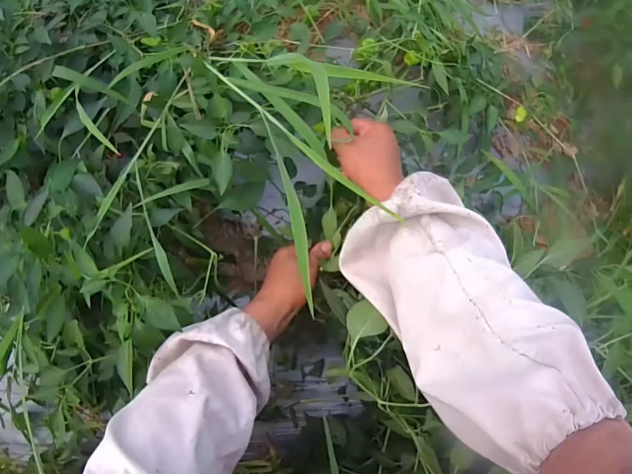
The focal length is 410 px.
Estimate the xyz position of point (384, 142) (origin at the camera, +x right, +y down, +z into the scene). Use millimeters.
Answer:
(75, -106, 443)

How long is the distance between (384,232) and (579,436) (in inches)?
10.41

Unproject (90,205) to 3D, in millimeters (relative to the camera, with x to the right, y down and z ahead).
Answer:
(-244, -41, 393)

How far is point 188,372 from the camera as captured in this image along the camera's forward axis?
32.5 cm

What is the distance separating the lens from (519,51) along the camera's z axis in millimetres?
749

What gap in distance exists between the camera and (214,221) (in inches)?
24.22

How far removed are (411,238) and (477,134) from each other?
0.354 meters

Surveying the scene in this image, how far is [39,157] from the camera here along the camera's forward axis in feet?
1.496

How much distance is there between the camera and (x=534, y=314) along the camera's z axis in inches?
11.67

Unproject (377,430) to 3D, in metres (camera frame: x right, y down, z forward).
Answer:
(0.082, 0.260, 0.503)

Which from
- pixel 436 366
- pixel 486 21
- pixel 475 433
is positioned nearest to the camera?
pixel 475 433

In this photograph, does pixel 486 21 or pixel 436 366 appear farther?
pixel 486 21

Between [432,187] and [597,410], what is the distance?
0.261m

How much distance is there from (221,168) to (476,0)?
727 millimetres

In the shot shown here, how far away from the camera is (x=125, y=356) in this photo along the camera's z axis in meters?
0.346

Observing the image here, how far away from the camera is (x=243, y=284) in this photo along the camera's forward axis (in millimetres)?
584

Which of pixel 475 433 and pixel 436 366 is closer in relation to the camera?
pixel 475 433

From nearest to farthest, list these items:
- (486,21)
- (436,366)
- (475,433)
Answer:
(475,433) < (436,366) < (486,21)

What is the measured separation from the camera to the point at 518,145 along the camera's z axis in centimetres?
67.7

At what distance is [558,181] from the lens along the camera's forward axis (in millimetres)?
638

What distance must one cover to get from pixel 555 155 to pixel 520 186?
0.535 feet

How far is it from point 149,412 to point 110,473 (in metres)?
0.063
